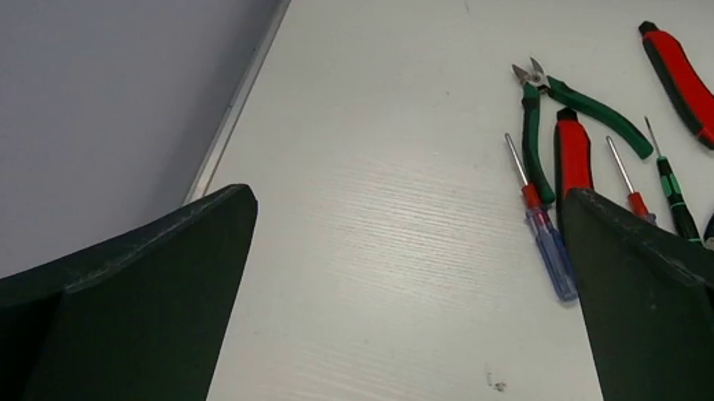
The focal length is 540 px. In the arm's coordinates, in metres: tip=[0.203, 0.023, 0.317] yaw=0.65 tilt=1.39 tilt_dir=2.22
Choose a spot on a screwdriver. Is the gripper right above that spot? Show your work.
Screwdriver: pixel (548, 238)
Where the gripper would land: (418, 350)
Gap right in the image ≈ 0.107 m
Gap up in the image ≈ 0.087 m
Image right, in the arm's axes = (cos(yaw), sin(yaw)) = (cos(0.65), sin(0.65)) = (0.796, 0.605)
Image up, in the arm's axes = (-sin(yaw), cos(yaw)) = (-0.605, 0.796)
Move = gap right · image right + gap up · image up = 0.107 · (0.796, 0.605) + 0.087 · (-0.605, 0.796) = (0.033, 0.134) m
Target = tip + move = (0.203, 0.023) + (0.033, 0.134) = (0.236, 0.157) m
Length of the move = √(0.033² + 0.134²) = 0.138 m
Lined up (within 0.02 m)? 0.138 ≥ 0.02, so no
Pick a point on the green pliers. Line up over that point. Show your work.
Green pliers: pixel (536, 83)
Where the gripper would land: (418, 350)
Gap right in the image ≈ 0.111 m
Gap up in the image ≈ 0.246 m
Image right, in the arm's axes = (cos(yaw), sin(yaw)) = (cos(0.65), sin(0.65)) = (0.796, 0.605)
Image up, in the arm's axes = (-sin(yaw), cos(yaw)) = (-0.605, 0.796)
Move = gap right · image right + gap up · image up = 0.111 · (0.796, 0.605) + 0.246 · (-0.605, 0.796) = (-0.060, 0.263) m
Target = tip + move = (0.203, 0.023) + (-0.060, 0.263) = (0.143, 0.286) m
Length of the move = √((-0.060)² + 0.263²) = 0.270 m
Lined up already (within 0.02 m)? 0.270 ≥ 0.02, so no
